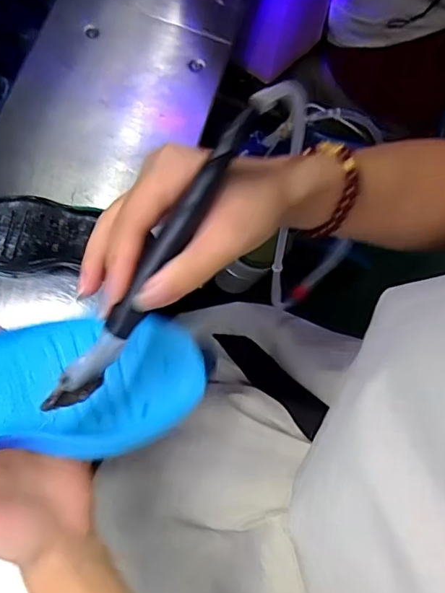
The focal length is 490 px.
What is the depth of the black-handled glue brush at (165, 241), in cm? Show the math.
Edges: (257, 110), (59, 408)
Actual size parallel to the image plane ≈ 17.5 cm
Size in pixels = √((257 - 59)² + (408 - 110)²) = 358 px
Depth = focal length × actual size / size in pixels = 490 × 17.5 / 358 = 24.0 cm
